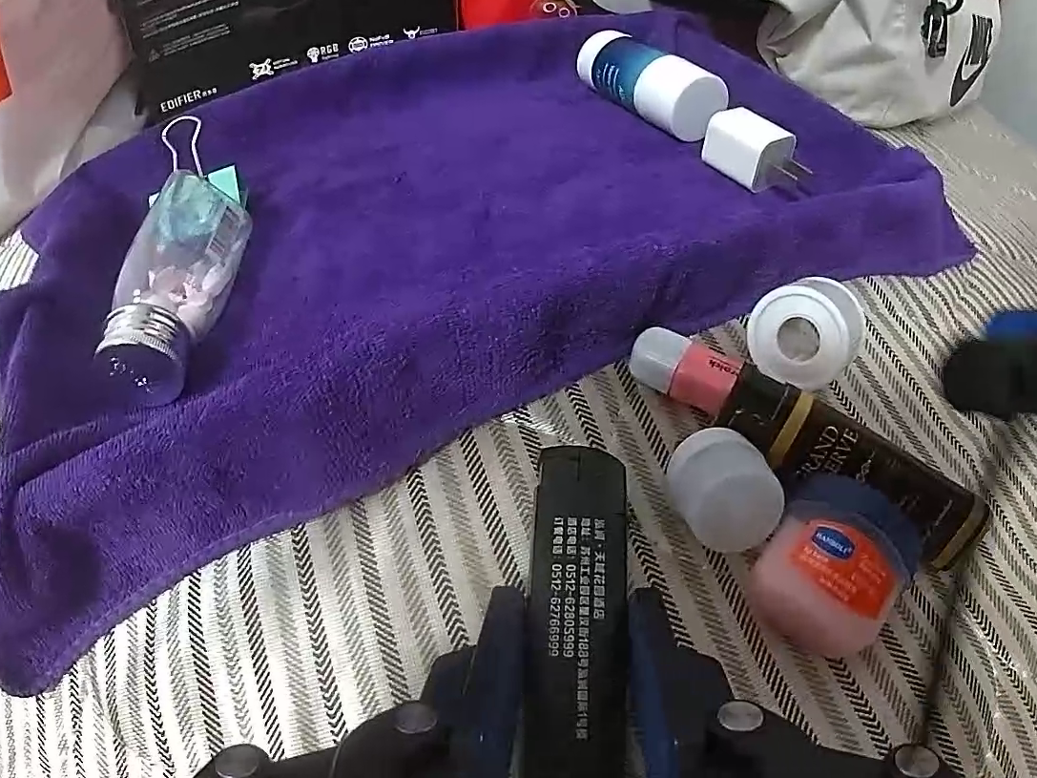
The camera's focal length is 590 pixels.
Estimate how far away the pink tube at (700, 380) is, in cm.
16.2
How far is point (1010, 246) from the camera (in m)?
0.234
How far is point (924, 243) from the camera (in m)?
0.189
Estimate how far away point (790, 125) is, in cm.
22.9
